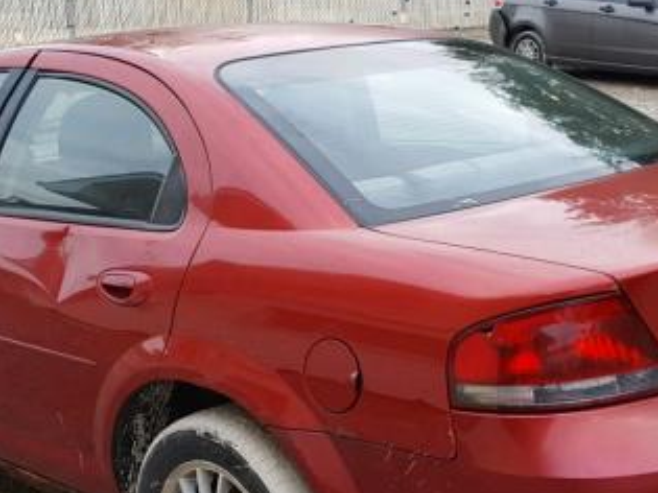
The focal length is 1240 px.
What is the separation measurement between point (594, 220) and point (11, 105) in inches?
70.7

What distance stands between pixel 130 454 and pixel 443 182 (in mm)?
1048

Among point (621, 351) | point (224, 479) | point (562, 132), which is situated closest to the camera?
point (621, 351)

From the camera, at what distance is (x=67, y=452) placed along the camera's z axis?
3.27 m

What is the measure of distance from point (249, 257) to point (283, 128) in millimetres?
394

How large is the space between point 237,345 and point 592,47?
479 inches

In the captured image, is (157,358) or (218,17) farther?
(218,17)

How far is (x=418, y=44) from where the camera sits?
147 inches

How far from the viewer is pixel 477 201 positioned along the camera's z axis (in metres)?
2.88

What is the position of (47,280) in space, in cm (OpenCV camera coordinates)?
(-73, 9, 321)

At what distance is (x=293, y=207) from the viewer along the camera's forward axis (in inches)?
109

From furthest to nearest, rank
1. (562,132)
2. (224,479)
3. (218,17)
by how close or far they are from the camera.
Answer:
(218,17)
(562,132)
(224,479)

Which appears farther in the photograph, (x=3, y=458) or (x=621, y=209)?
(x=3, y=458)

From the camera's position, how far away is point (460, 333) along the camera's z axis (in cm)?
237

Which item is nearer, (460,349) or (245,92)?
(460,349)

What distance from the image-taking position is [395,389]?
96.6 inches

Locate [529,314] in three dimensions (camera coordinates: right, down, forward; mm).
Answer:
(380, 128, 2347)

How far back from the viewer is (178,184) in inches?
119

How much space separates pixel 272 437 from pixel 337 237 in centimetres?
46

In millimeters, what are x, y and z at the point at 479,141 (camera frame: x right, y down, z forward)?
(395, -277, 3242)

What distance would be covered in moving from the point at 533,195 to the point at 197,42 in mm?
1144

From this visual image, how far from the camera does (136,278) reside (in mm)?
2977

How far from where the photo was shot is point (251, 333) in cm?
272
